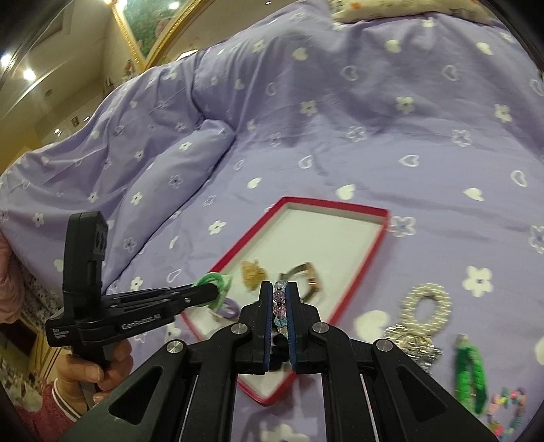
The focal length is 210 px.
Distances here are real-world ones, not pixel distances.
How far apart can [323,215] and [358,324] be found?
0.206 m

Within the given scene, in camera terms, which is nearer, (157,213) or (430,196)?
(430,196)

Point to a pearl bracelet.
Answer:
(426,306)

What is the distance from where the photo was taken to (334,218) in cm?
34.0

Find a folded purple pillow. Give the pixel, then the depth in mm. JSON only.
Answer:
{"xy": [163, 163], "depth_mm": 600}

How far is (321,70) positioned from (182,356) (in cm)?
55.1

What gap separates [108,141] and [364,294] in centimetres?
89.9

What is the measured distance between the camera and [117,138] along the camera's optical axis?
561mm

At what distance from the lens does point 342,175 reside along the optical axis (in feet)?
1.308

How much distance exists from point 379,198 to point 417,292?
18.8cm

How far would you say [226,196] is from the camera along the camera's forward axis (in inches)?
21.49

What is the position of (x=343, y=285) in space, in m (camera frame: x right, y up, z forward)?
(0.084, -0.065, 0.245)

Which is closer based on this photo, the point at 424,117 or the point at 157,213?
the point at 424,117

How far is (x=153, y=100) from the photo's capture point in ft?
2.110

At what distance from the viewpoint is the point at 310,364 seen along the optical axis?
6.6 cm

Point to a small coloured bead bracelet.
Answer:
[506, 411]

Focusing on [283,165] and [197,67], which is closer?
[283,165]

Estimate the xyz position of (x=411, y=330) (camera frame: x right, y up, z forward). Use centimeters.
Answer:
(13.4, -9.7, 15.9)

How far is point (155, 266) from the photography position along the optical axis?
17.65 inches

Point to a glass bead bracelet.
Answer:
[279, 306]

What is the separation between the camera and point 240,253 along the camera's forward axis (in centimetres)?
35.9
